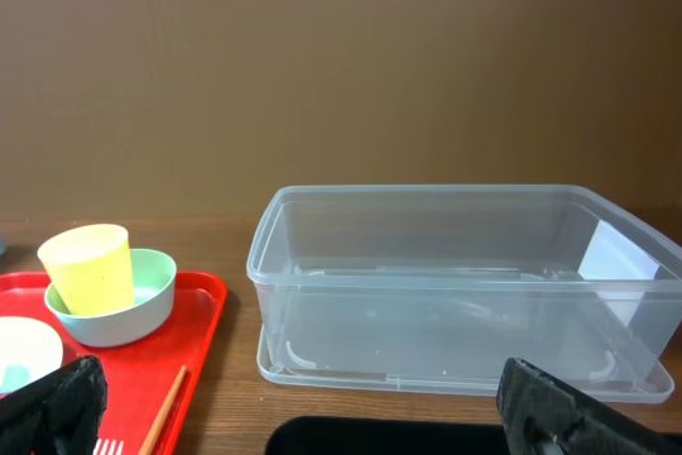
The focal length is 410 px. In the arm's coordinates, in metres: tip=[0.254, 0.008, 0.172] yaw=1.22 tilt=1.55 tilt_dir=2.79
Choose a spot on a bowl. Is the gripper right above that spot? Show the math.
Bowl: pixel (119, 327)
Where the gripper would land: below the picture
Offset right in the picture ≈ -0.167 m
Offset up in the picture ≈ 0.212 m
Picture right, in the arm's axes = (cos(yaw), sin(yaw)) = (cos(1.22), sin(1.22)) = (0.344, 0.939)
Picture up, in the arm's axes = (-sin(yaw), cos(yaw)) = (-0.939, 0.344)
Move = offset right · picture right + offset up · picture up = -0.167 · (0.344, 0.939) + 0.212 · (-0.939, 0.344) = (-0.257, -0.084) m
Target = tip + move = (0.254, 0.008) + (-0.257, -0.084) = (-0.003, -0.076) m
Length of the move = √((-0.257)² + (-0.084)²) = 0.270 m
Lined up (within 0.02 m)? 0.270 ≥ 0.02, so no
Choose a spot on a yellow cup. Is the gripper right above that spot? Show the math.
Yellow cup: pixel (85, 257)
Where the gripper would land: below the picture
Offset right in the picture ≈ -0.198 m
Offset up in the picture ≈ 0.244 m
Picture right, in the arm's axes = (cos(yaw), sin(yaw)) = (cos(1.22), sin(1.22)) = (0.344, 0.939)
Picture up, in the arm's axes = (-sin(yaw), cos(yaw)) = (-0.939, 0.344)
Move = offset right · picture right + offset up · picture up = -0.198 · (0.344, 0.939) + 0.244 · (-0.939, 0.344) = (-0.297, -0.102) m
Target = tip + move = (0.254, 0.008) + (-0.297, -0.102) = (-0.043, -0.094) m
Length of the move = √((-0.297)² + (-0.102)²) = 0.314 m
Lined up (within 0.02 m)? 0.314 ≥ 0.02, so no
